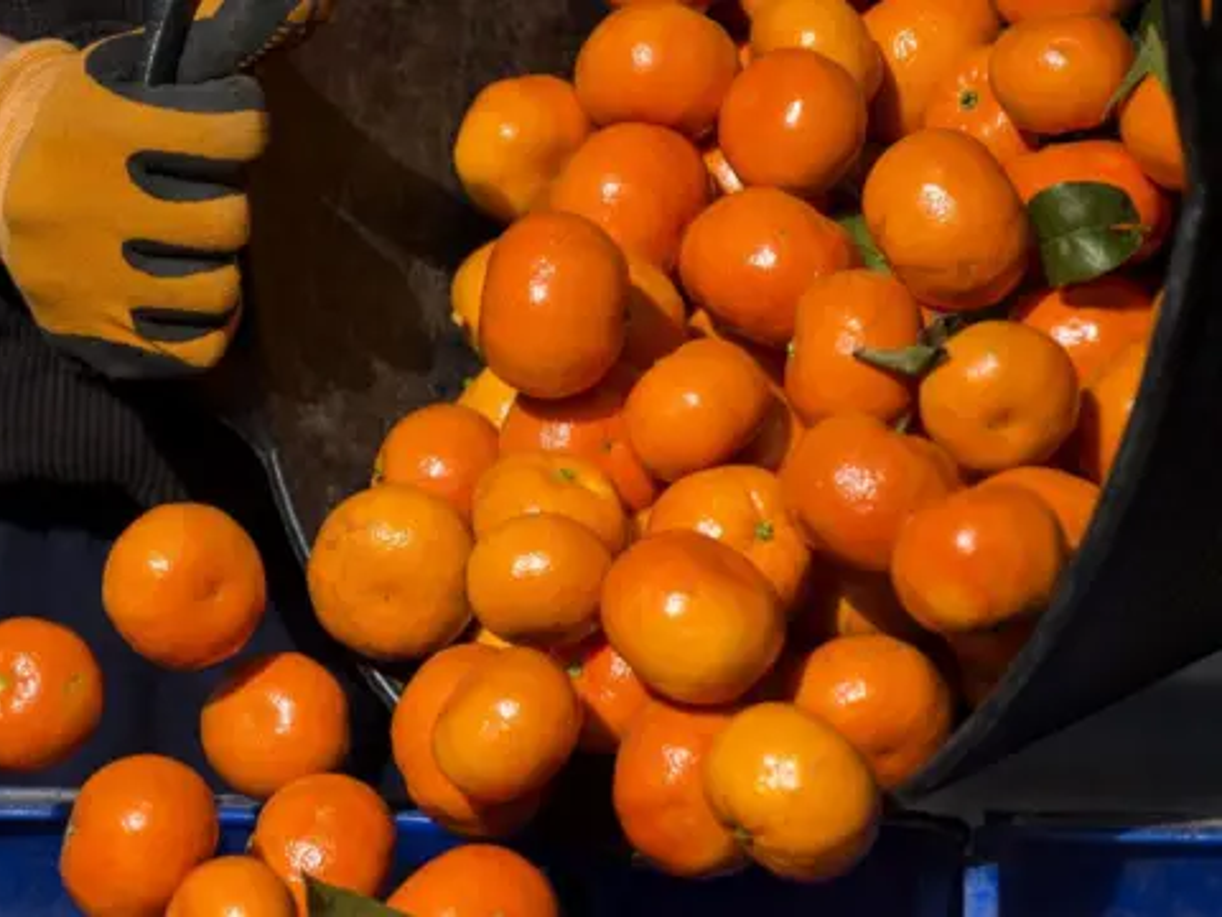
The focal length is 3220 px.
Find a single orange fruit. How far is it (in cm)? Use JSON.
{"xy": [423, 752], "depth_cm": 115.1}
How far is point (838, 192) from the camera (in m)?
1.31
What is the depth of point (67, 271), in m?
1.28
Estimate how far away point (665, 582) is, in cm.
111.8
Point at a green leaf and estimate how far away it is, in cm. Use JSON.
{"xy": [1085, 230], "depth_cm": 117.3}
